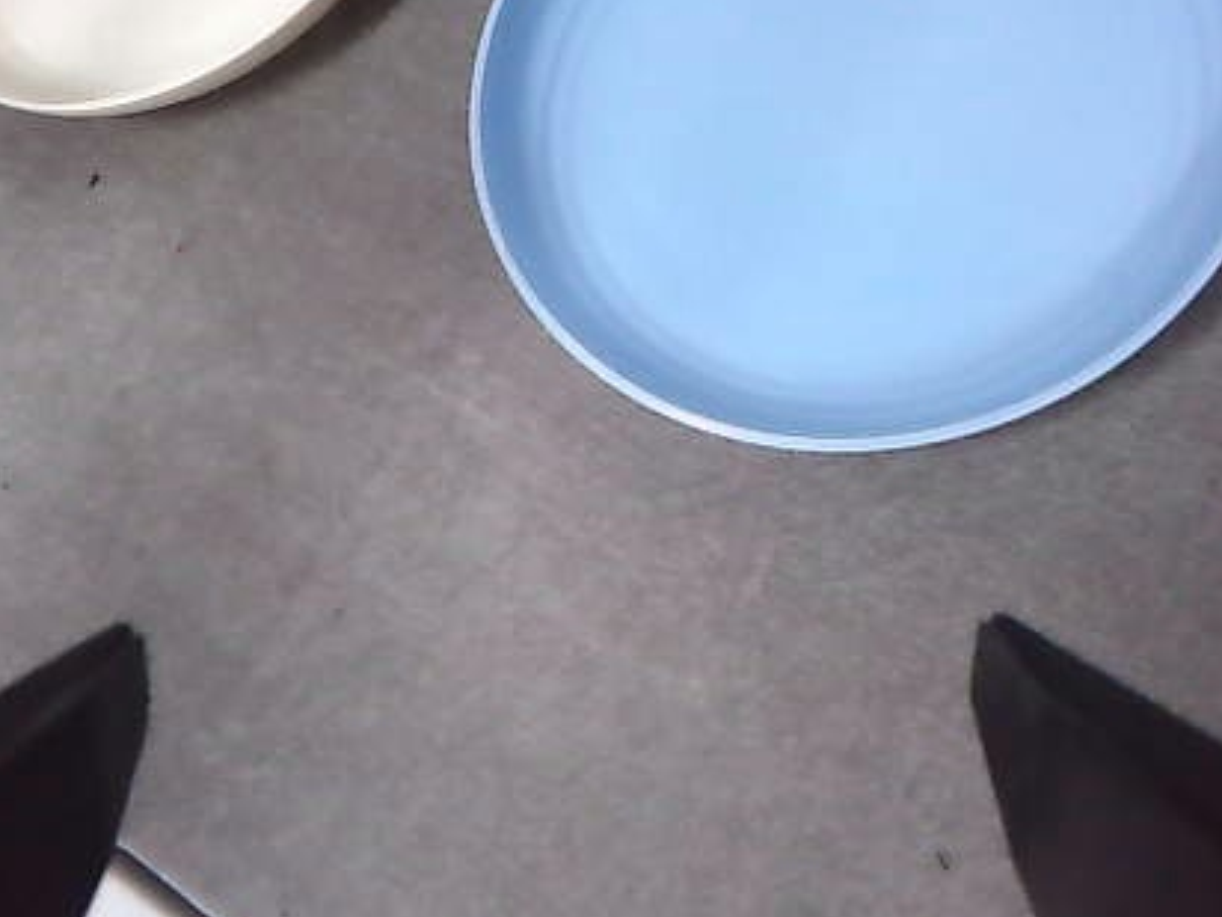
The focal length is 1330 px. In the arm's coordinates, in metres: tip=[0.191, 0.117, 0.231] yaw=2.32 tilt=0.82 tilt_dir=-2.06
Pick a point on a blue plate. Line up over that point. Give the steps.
Blue plate: at (882, 87)
Going straight down, the gripper lands at: (860, 805)
Offset right in the picture ≈ 0.022 m
Offset up in the picture ≈ 0.179 m
Picture right, in the arm's axes = (cos(yaw), sin(yaw)) = (cos(2.32), sin(2.32)) = (-0.681, 0.732)
Picture up, in the arm's axes = (-sin(yaw), cos(yaw)) = (-0.732, -0.681)
Move = offset right · picture right + offset up · picture up = 0.022 · (-0.681, 0.732) + 0.179 · (-0.732, -0.681) = (-0.146, -0.106) m
New position = tip + move = (0.191, 0.117) + (-0.146, -0.106) = (0.045, 0.011) m
Length of the move = √((-0.146)² + (-0.106)²) = 0.180 m
Lined up already (within 0.02 m)? 0.180 ≥ 0.02, so no
